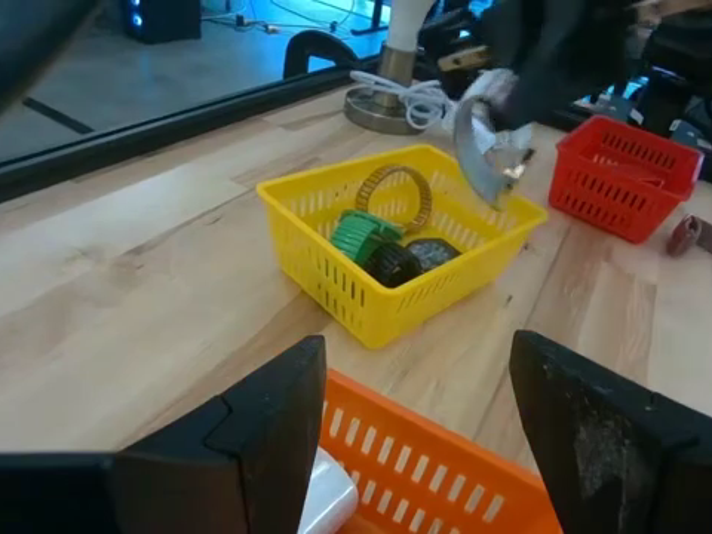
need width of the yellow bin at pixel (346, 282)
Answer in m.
~0.165 m
